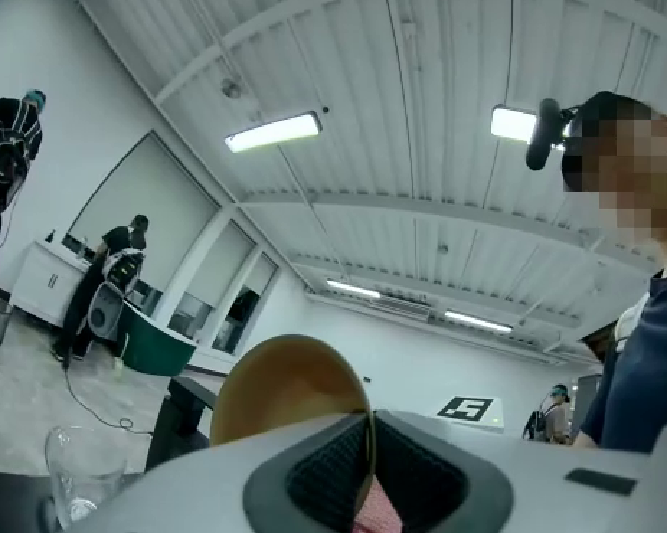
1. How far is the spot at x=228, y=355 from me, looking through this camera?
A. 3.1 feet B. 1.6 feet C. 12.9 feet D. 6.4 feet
C. 12.9 feet
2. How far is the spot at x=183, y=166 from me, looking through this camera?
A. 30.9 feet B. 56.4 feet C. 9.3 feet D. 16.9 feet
C. 9.3 feet
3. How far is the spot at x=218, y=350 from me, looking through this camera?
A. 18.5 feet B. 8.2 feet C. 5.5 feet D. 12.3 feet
D. 12.3 feet
